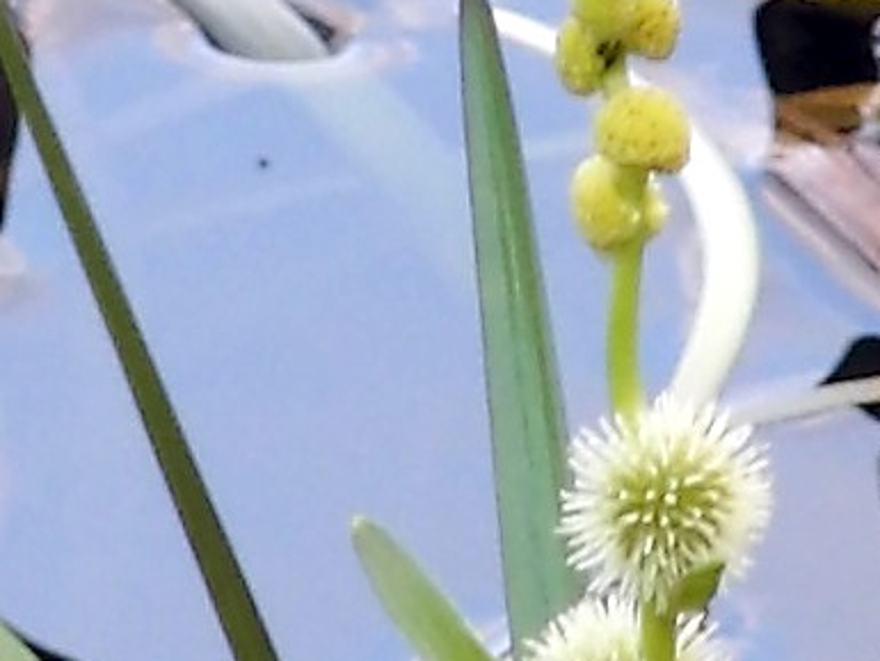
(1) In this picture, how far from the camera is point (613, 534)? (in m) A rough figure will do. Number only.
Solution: 0.31
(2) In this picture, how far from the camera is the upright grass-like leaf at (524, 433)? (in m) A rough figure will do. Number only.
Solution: 0.38
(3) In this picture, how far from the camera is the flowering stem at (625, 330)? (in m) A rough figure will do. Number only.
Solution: 0.31
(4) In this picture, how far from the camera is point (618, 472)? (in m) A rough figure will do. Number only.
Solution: 0.31
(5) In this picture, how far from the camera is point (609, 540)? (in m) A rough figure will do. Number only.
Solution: 0.31
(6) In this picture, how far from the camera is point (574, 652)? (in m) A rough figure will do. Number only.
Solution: 0.32
